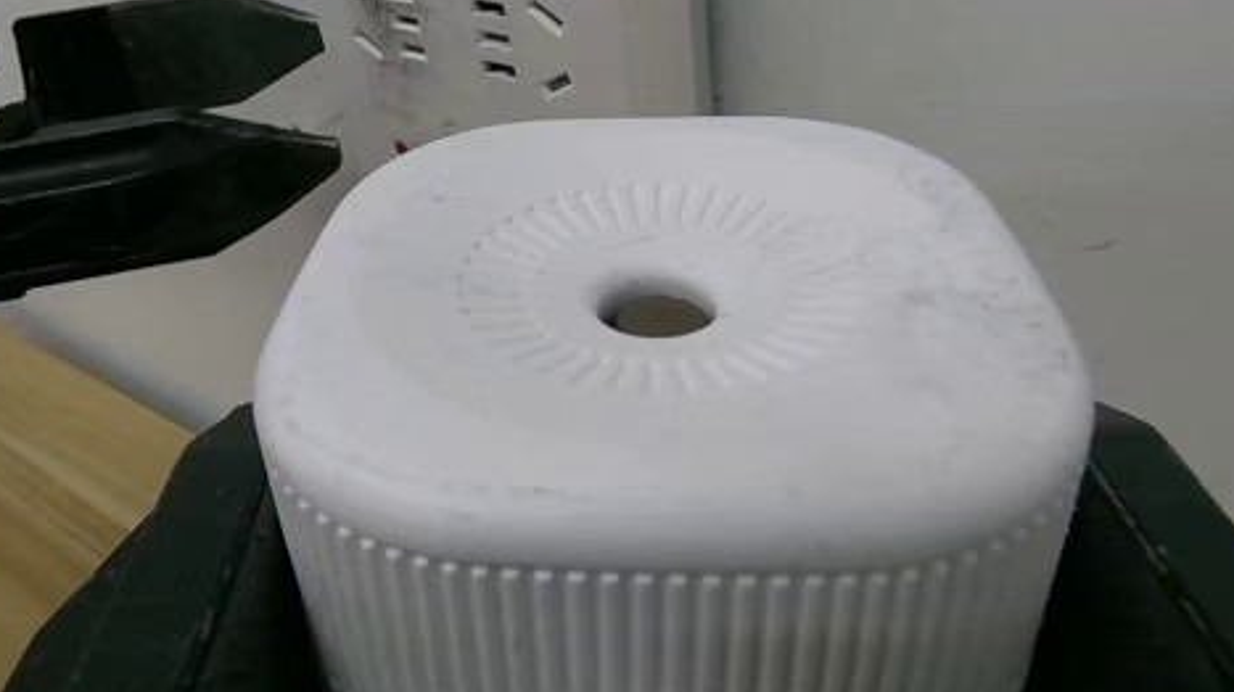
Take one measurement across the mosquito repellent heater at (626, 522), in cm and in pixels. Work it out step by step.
True size ≈ 5.0 cm
Endpoints: (281, 522), (1071, 522)
Size in pixels = 1071 - 281 = 790 px
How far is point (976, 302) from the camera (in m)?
0.07
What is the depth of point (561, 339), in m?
0.07
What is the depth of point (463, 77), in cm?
23.6
